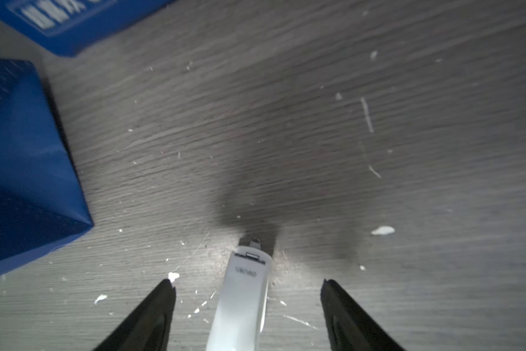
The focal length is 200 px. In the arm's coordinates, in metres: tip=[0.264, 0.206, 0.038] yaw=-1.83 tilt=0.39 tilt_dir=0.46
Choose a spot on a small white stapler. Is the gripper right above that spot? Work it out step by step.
Small white stapler: at (241, 304)
Spot straight below the gripper: (255, 289)
Offset right in the picture ≈ -0.004 m
Offset up in the picture ≈ -0.002 m
Picture right, in the arm's axes = (cos(yaw), sin(yaw)) = (cos(-1.83), sin(-1.83)) = (-0.256, -0.967)
Picture up, in the arm's axes = (-sin(yaw), cos(yaw)) = (0.967, -0.256)
Move = offset right × picture right + offset up × picture up = -0.004 × (-0.256, -0.967) + (-0.002) × (0.967, -0.256) = (-0.001, 0.004) m
Goal = tip + move = (0.264, 0.206) + (-0.001, 0.004) = (0.263, 0.210) m
Length of the move = √((-0.001)² + 0.004²) = 0.004 m
Lined up (within 0.02 m)? 0.004 < 0.02, so yes
